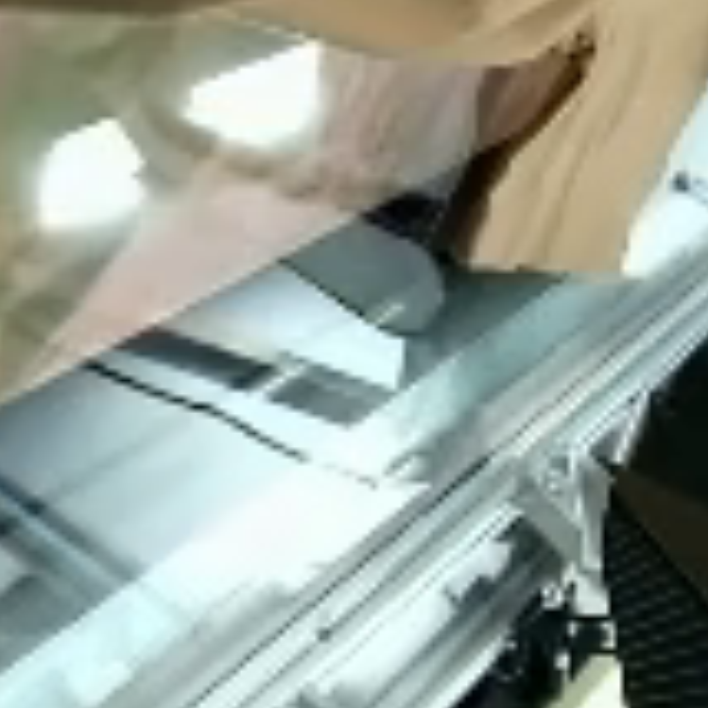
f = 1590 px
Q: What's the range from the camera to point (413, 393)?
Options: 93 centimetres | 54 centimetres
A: 54 centimetres
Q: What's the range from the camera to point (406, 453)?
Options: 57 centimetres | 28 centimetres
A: 57 centimetres
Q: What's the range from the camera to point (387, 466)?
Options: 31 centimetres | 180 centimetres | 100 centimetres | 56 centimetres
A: 56 centimetres
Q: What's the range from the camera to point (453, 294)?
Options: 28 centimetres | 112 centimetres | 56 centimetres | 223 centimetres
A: 56 centimetres
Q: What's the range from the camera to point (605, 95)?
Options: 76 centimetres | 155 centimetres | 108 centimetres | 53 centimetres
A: 53 centimetres
